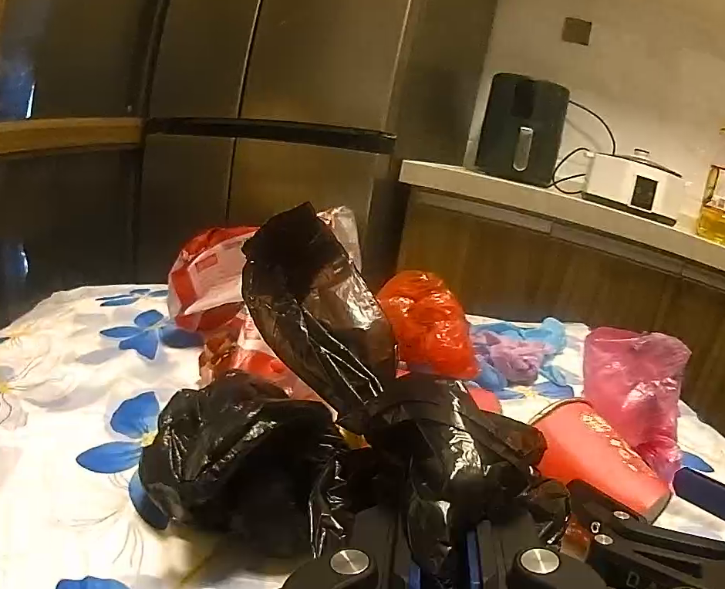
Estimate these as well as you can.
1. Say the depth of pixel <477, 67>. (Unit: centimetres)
134.2 centimetres
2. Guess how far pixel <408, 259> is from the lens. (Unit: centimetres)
108.0 centimetres
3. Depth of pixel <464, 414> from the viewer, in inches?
4.2 inches
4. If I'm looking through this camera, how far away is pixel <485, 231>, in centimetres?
99.3 centimetres
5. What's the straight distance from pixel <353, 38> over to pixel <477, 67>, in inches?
24.6 inches
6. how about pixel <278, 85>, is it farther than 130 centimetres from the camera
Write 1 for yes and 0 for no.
0
